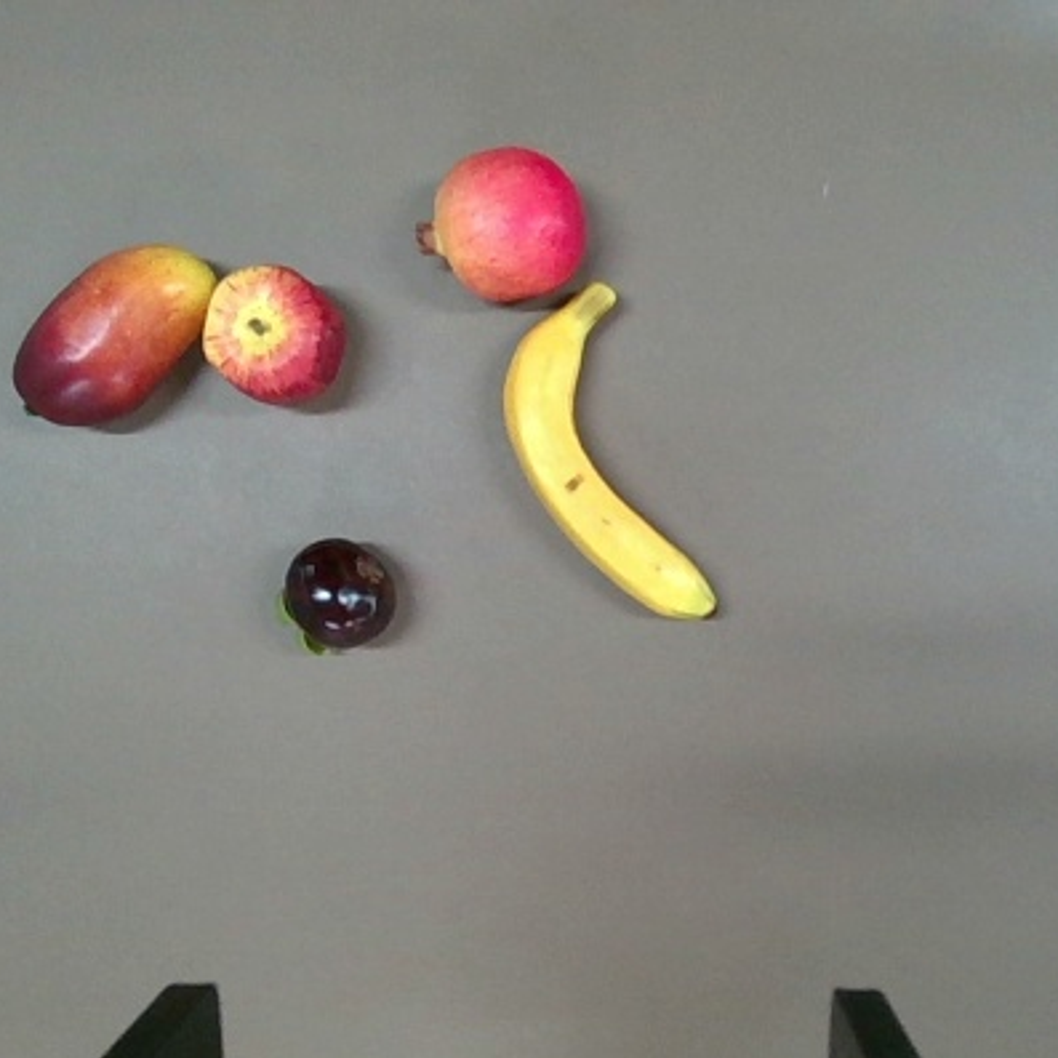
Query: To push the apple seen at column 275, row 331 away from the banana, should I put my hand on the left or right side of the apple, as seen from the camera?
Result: right
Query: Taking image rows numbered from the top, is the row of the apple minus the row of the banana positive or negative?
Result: negative
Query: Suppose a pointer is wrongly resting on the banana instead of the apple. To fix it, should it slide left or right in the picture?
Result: left
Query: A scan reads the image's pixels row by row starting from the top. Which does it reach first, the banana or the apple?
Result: the apple
